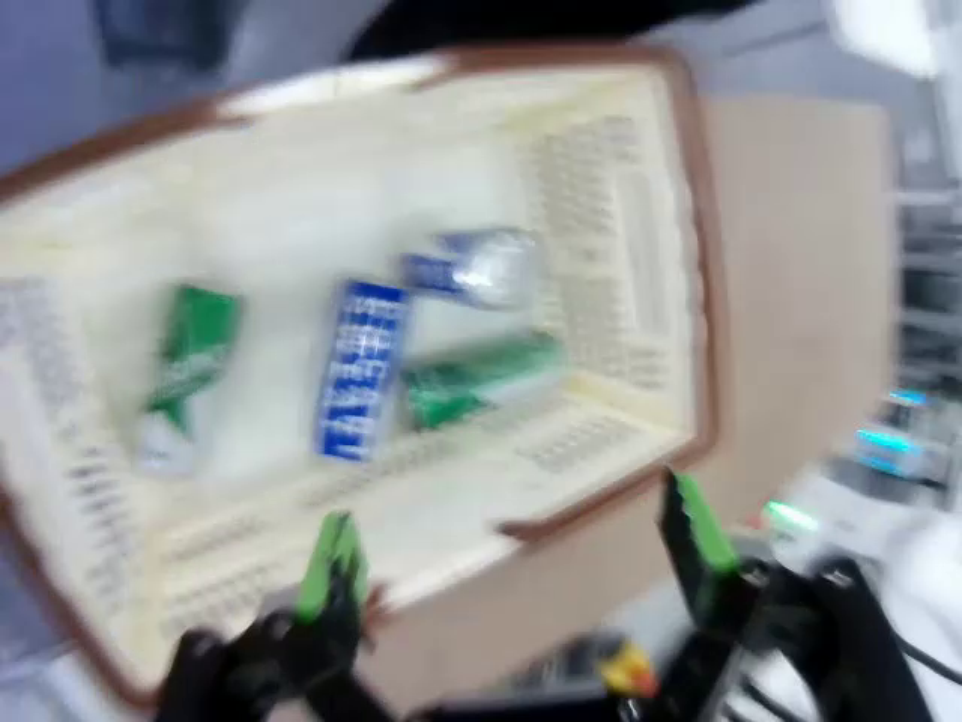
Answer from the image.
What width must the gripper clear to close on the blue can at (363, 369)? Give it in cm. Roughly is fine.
approximately 5 cm
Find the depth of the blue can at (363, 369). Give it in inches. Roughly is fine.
approximately 15 in
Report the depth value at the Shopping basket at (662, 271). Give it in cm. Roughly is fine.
approximately 32 cm
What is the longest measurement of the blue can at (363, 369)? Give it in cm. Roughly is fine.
approximately 13 cm
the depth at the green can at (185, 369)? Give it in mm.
approximately 342 mm
